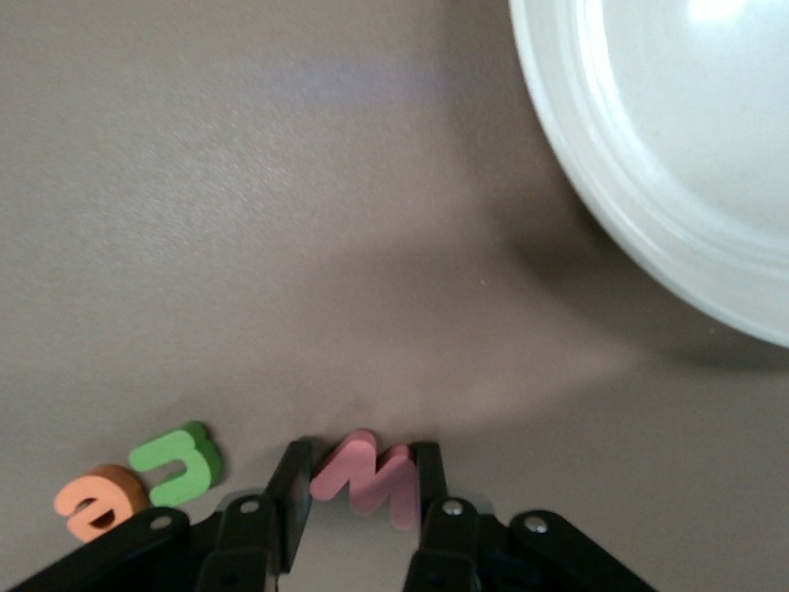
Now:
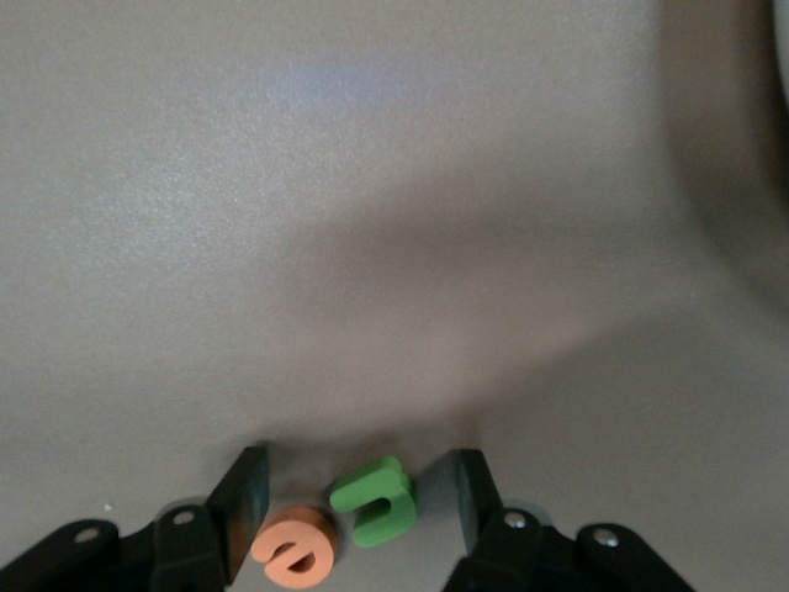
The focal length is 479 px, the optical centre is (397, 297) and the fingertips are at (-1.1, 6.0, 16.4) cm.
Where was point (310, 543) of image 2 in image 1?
[111, 499]
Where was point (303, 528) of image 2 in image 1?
[105, 485]
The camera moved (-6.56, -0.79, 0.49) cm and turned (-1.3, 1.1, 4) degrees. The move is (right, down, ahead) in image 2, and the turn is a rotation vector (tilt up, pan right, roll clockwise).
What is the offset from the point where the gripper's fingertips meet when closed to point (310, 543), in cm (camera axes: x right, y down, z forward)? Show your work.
In image 1: (111, 499)
Lens distortion: small
With the camera's turn undone = (111, 499) rotated by (1.3, -1.1, -4) degrees = (116, 508)
Disparity in x = 116 - 310 = -194 px
Pixels from centre = 116 - 397 = -281 px
Depth = (focal length * move right - pixels from centre * move ahead) / disparity = (479 * (-6.56) - (-281) * 0.49) / (-194) = (-3142.24 - (-137.69)) / (-194) = -3004.55 / (-194) = 15.5 cm
Right of the camera = (x - centre x) * depth / focal length = (310 - 397) * 15.5 / 479 = -2.8 cm
Down from the camera = (y - centre y) * depth / focal length = (543 - 297) * 15.5 / 479 = 8.0 cm
Offset = (right, down, depth) - fingertips = (-2.8, 8.0, 15.5) - (-1.1, 6.0, 16.4) = (-1.7, 2.0, -0.9) cm
Would the fingertips close on that exact spot? no
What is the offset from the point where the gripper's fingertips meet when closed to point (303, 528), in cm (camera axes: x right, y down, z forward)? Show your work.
In image 1: (105, 485)
Lens distortion: small
With the camera's turn undone = (105, 485) rotated by (1.3, -1.1, -4) degrees = (109, 495)
Disparity in x = 109 - 303 = -194 px
Pixels from centre = 109 - 397 = -288 px
Depth = (focal length * move right - pixels from centre * move ahead) / disparity = (479 * (-6.56) - (-288) * 0.49) / (-194) = (-3142.24 - (-141.12)) / (-194) = -3001.12 / (-194) = 15.5 cm
Right of the camera = (x - centre x) * depth / focal length = (303 - 397) * 15.5 / 479 = -3.0 cm
Down from the camera = (y - centre y) * depth / focal length = (528 - 297) * 15.5 / 479 = 7.5 cm
Offset = (right, down, depth) - fingertips = (-3.0, 7.5, 15.5) - (-1.1, 6.0, 16.4) = (-1.9, 1.5, -0.9) cm
Would the fingertips close on that exact spot? maybe
